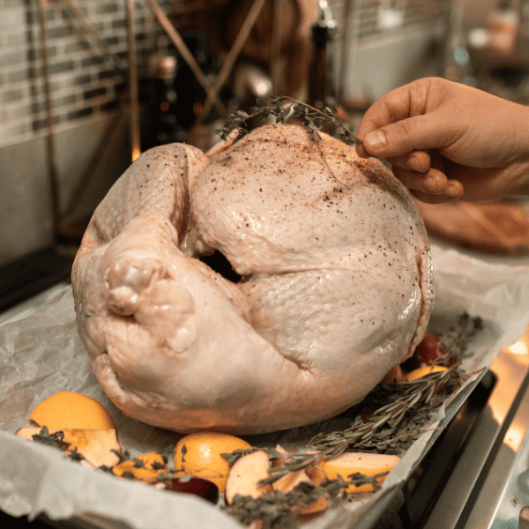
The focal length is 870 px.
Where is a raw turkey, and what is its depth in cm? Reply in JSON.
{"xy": [281, 297], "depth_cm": 64.9}
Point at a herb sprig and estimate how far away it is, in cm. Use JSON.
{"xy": [286, 113], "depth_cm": 70.9}
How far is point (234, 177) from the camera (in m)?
0.67
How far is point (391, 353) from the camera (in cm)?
68.3
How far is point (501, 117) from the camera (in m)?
0.75
